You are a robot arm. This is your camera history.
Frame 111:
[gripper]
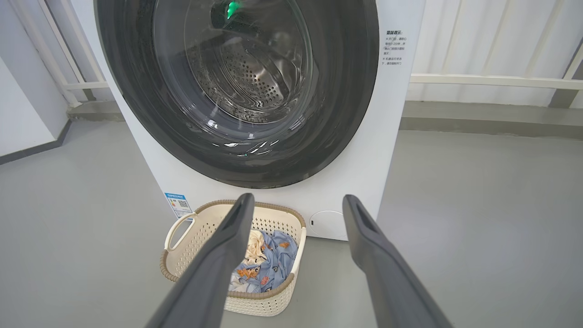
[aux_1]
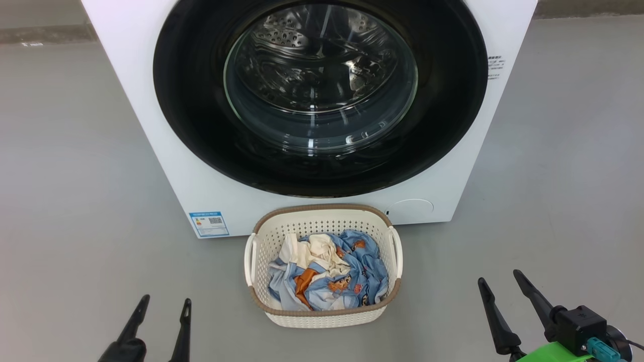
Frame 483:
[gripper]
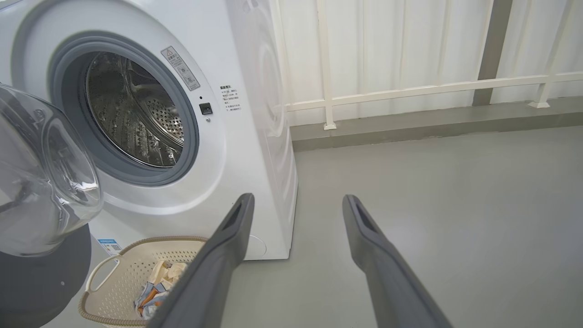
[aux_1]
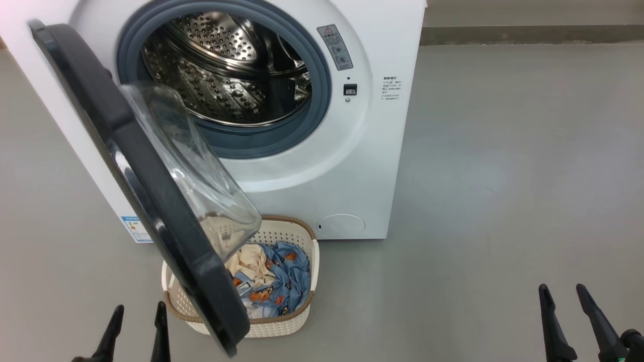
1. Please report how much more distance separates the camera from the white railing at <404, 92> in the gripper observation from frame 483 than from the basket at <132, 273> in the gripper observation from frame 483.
Roughly 54.4cm.
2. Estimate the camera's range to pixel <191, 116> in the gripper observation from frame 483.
I'd estimate 44.2cm.
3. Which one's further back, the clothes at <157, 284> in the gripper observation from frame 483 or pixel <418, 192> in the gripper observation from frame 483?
The more distant is pixel <418, 192> in the gripper observation from frame 483.
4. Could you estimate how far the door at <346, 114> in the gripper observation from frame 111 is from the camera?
34.1cm, roughly.
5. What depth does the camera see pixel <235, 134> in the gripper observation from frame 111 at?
Depth: 47.2cm.
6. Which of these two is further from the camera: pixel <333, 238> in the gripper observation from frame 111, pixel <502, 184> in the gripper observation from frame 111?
Pixel <502, 184> in the gripper observation from frame 111, by depth.
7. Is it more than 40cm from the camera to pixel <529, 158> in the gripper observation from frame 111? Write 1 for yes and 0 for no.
1
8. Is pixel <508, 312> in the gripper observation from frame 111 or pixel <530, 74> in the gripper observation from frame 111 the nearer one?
It's pixel <508, 312> in the gripper observation from frame 111.
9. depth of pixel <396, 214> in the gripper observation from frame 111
It's 66.2cm away.
